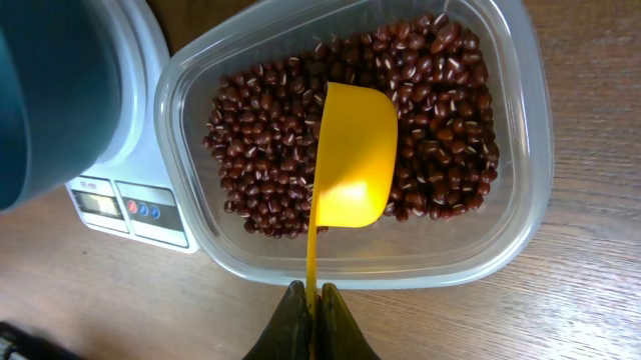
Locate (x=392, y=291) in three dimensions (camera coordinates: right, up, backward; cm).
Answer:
(5.0, -7.5, -21.7)

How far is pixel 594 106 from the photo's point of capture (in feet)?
0.476

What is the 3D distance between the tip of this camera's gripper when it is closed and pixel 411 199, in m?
0.077

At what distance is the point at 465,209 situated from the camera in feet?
0.470

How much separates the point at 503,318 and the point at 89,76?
27.6cm

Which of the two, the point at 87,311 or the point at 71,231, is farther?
the point at 87,311

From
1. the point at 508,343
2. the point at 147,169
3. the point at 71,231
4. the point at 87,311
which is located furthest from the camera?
the point at 87,311

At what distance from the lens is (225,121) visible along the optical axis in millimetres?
169

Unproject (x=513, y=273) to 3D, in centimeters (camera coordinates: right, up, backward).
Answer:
(11.0, -5.3, -18.1)

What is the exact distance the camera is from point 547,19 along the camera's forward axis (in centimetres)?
14.3

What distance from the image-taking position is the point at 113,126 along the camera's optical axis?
0.213m

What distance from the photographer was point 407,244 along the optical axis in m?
0.202

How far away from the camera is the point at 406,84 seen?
0.464 feet

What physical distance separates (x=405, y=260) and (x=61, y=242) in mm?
413

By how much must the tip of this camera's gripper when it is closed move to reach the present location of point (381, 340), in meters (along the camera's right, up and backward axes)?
(0.046, -0.081, -0.138)

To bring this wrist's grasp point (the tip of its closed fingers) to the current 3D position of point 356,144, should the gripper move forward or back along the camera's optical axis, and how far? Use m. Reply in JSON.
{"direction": "forward", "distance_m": 0.031}

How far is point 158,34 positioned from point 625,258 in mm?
298

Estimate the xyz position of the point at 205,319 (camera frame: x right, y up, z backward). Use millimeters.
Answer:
(-108, -136, -313)

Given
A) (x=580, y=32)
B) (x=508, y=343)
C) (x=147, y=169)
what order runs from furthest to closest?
1. (x=147, y=169)
2. (x=508, y=343)
3. (x=580, y=32)

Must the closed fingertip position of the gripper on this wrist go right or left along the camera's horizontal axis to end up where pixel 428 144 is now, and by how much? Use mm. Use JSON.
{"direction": "right", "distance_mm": 50}

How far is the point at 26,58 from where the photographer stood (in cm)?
14.8

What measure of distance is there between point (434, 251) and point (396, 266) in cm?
2.5

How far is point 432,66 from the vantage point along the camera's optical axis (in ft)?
0.445

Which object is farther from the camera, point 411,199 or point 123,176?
point 123,176

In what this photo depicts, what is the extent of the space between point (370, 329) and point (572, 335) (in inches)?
4.69

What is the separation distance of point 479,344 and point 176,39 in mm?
288
